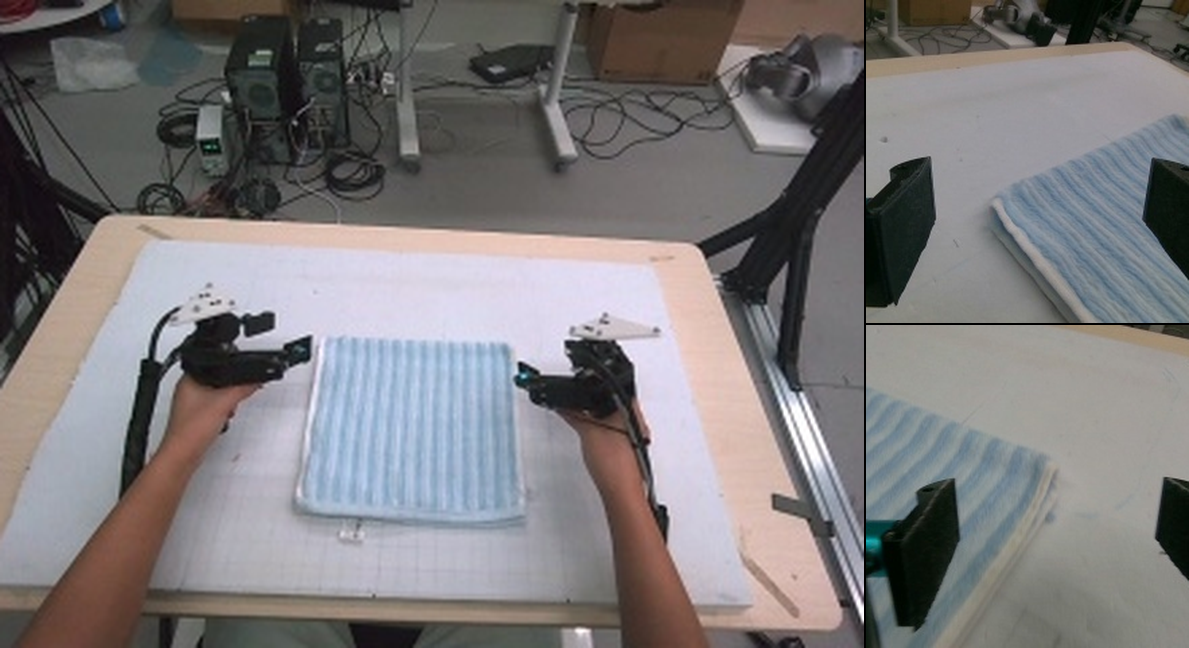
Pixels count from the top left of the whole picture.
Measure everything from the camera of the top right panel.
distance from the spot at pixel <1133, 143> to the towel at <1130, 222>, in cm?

11

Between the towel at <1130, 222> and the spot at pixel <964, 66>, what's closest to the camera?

towel at <1130, 222>

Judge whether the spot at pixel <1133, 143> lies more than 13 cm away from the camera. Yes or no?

Yes.

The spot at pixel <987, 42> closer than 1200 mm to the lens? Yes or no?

No.

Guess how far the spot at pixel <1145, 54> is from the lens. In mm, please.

577

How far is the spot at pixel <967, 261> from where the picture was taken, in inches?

6

